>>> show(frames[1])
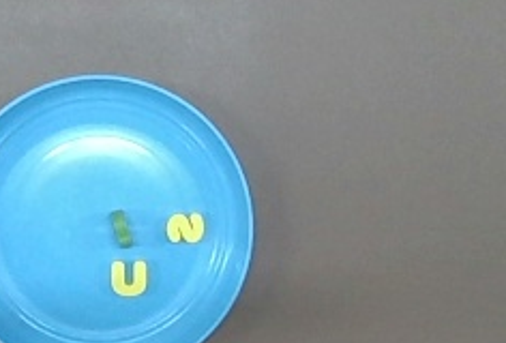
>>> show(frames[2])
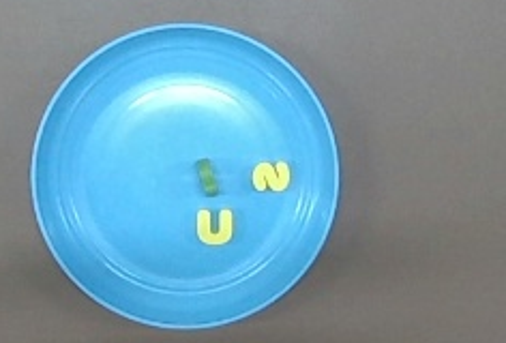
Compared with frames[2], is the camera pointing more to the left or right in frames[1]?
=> Right
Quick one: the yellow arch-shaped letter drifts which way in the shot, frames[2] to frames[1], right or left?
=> Left
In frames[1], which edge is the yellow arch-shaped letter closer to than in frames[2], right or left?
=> Left
